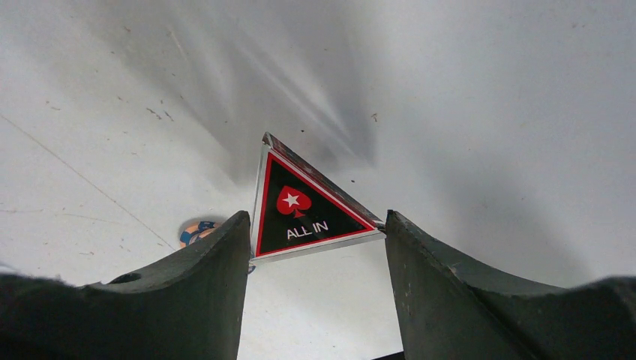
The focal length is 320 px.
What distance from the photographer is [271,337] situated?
0.249 m

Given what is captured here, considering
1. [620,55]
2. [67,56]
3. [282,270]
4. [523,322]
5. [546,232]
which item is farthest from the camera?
[282,270]

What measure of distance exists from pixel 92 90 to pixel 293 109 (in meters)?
0.097

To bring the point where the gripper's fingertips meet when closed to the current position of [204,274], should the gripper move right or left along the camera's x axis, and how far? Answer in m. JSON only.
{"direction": "left", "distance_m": 0.030}

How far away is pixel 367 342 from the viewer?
241 millimetres

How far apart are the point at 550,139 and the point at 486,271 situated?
98mm

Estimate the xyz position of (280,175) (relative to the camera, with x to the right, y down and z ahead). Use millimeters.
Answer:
(-16, -2, 128)

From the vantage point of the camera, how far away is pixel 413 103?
0.141 metres

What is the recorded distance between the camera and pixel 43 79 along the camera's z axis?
0.498ft

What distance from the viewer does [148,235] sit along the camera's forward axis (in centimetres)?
20.2

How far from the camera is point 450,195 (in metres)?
0.165

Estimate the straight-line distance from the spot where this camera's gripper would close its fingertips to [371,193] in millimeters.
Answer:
35

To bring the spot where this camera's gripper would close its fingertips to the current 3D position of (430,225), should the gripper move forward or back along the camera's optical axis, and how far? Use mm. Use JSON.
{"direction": "forward", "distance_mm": 27}

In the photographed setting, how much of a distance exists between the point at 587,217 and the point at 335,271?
0.139m

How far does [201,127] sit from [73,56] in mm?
63

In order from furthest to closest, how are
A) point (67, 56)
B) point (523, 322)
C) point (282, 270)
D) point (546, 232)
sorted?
1. point (282, 270)
2. point (546, 232)
3. point (67, 56)
4. point (523, 322)

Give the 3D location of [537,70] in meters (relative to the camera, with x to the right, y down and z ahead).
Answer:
(0.087, -0.045, 0.129)

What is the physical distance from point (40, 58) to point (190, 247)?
0.125 m

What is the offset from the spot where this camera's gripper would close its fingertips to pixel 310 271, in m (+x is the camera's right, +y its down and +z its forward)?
(-0.006, 0.040, 0.055)

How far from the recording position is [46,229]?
0.679 ft

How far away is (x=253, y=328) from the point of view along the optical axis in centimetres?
24.5

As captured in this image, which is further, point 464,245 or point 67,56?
point 464,245

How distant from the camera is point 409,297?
11.0 centimetres

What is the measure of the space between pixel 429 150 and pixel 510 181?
44mm

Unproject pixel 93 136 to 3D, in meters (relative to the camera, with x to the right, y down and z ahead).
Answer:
(-0.118, -0.023, 0.166)

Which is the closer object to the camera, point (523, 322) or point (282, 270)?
point (523, 322)
